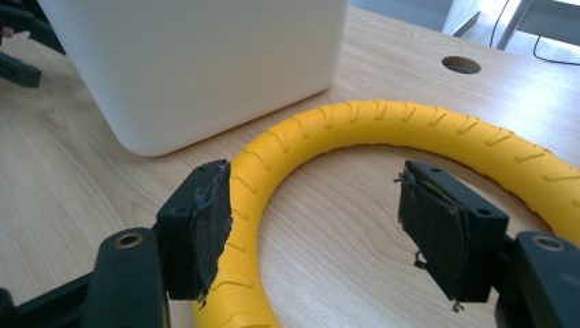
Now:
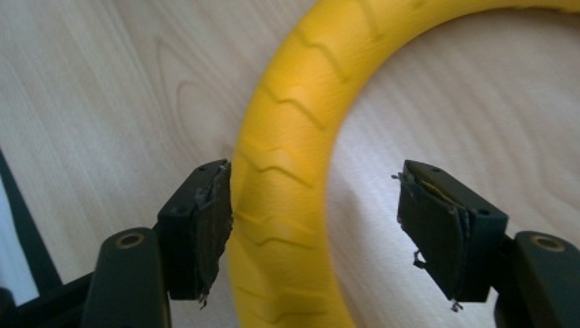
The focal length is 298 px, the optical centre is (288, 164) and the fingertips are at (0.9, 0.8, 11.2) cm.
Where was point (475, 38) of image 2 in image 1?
[333, 166]
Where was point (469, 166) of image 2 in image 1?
[350, 232]
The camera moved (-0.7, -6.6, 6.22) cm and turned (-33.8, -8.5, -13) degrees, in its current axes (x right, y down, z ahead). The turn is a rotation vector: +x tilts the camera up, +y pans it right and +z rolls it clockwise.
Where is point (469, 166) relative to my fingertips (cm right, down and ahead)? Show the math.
Same point in image 1: (350, 232)
Lens distortion: small
With the camera's turn undone = (350, 232) rotated by (33.8, 8.5, 13) degrees = (404, 70)
Shift in y = 70 - 166 = -96 px
Pixels from centre = 70 - 164 = -94 px
Depth = (focal length · move down - pixels from centre · move ahead) / shift = (298 · (-6.6) - (-94) · 6.22) / (-96) = (-1966.8 - (-584.68)) / (-96) = -1382.12 / (-96) = 14.4 cm
Right of the camera = (x - centre x) · depth / focal length = (469 - 288) · 14.4 / 298 = 8.7 cm
Down from the camera = (y - centre y) · depth / focal length = (166 - 164) · 14.4 / 298 = 0.1 cm
Offset = (right, down, depth) - fingertips = (8.7, 0.1, 14.4) - (0.9, 0.8, 11.2) = (7.8, -0.7, 3.2) cm
Between the fingers? no
